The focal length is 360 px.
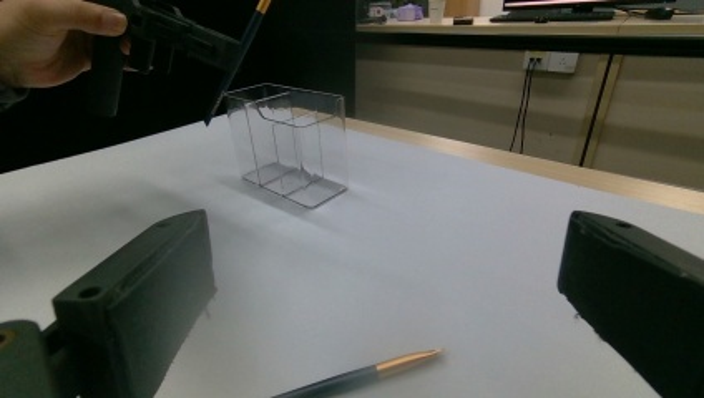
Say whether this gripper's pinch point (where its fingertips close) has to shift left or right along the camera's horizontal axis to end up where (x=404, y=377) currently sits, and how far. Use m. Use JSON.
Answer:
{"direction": "right", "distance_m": 0.020}

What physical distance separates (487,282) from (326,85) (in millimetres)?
1328

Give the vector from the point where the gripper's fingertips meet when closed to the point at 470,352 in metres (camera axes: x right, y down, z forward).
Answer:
(0.061, 0.084, 0.097)

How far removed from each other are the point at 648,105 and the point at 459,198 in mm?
1271

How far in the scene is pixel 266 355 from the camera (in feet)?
0.70

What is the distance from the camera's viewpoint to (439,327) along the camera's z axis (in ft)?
0.74

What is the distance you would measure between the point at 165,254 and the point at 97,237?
33.6 cm

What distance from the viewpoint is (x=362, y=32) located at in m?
1.35

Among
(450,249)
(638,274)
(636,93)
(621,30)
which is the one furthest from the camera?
(636,93)

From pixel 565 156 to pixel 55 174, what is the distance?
1.56m

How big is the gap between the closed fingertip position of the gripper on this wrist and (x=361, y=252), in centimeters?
18.9

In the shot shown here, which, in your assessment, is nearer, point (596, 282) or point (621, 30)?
point (596, 282)

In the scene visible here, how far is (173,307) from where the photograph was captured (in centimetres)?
7.2

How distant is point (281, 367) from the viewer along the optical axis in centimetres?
20.7

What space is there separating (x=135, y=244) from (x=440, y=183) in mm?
357

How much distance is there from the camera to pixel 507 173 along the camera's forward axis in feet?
1.35

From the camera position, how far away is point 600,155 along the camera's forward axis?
1356 mm

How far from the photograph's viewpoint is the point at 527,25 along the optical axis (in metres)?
1.07

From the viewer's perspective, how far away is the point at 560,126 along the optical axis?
1383 mm

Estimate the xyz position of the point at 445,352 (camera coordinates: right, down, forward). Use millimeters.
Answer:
(55, 91, 211)

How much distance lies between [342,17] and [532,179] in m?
1.20

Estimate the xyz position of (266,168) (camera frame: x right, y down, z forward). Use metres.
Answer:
(-0.091, -0.032, 0.385)

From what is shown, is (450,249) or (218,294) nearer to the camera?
(218,294)

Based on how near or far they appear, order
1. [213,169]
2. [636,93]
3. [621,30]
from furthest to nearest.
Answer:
[636,93], [621,30], [213,169]

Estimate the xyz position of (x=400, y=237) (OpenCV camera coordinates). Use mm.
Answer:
(43, 35, 314)

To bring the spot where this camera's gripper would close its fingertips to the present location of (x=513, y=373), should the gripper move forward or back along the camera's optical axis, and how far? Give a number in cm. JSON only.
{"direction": "forward", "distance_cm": 8.4}

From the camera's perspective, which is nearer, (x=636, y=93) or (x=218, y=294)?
(x=218, y=294)
